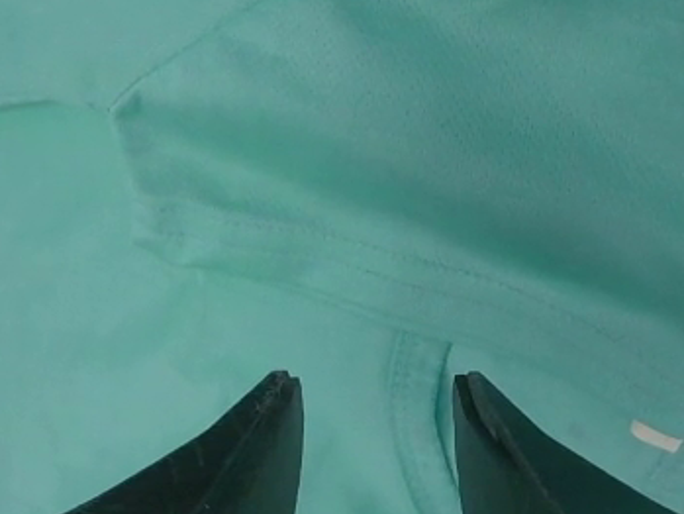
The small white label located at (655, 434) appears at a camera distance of 19.9 centimetres.
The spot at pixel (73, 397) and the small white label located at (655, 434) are 20.0 centimetres apart.
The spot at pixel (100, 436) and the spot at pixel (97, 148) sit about 11.4 centimetres from each other.
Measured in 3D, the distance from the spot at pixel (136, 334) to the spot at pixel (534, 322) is 13.2 centimetres.
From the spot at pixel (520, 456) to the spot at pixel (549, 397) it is 11.7 centimetres.
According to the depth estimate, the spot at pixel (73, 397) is 28.3 centimetres from the camera.
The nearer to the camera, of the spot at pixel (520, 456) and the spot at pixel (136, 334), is the spot at pixel (520, 456).
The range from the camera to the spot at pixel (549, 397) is 20.6 centimetres.
